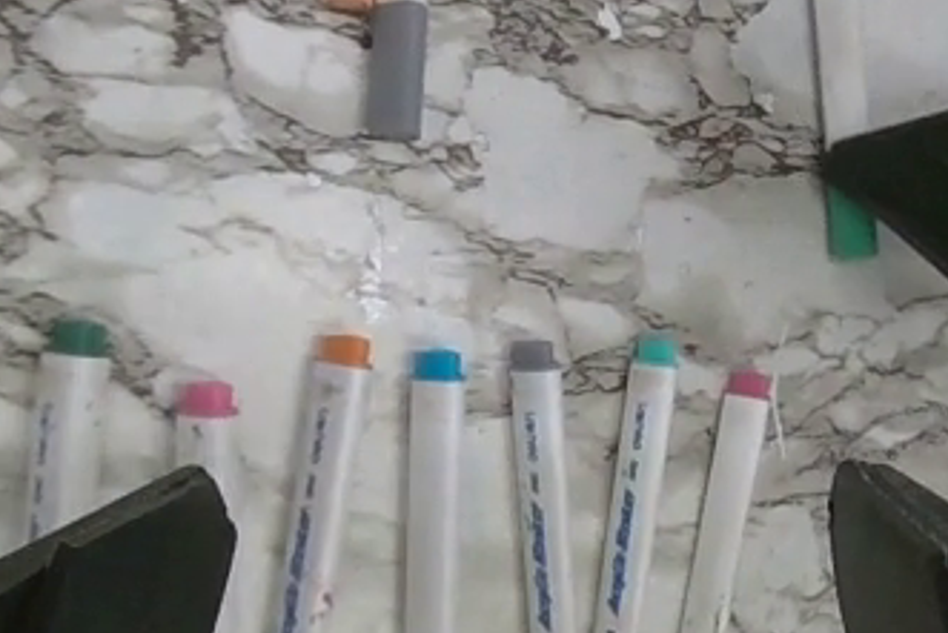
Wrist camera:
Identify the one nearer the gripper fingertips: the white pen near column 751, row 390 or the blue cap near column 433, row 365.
Looks like the blue cap.
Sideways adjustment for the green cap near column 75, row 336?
I'd say 9 centimeters left.
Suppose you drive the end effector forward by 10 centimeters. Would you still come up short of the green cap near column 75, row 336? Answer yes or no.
no
